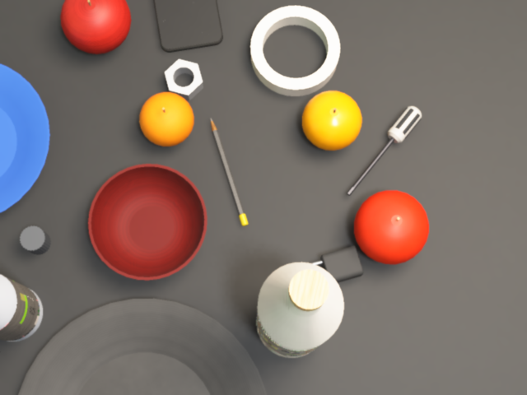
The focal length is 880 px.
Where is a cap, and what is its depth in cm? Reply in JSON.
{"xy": [34, 240], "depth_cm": 94.0}
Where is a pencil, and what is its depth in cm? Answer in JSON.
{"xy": [229, 175], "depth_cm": 98.2}
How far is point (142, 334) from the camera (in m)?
0.939
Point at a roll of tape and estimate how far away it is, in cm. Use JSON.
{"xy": [298, 19], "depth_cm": 101.5}
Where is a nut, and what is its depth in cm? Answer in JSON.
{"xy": [182, 69], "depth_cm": 100.3}
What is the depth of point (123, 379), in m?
0.934
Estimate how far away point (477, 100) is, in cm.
101.3
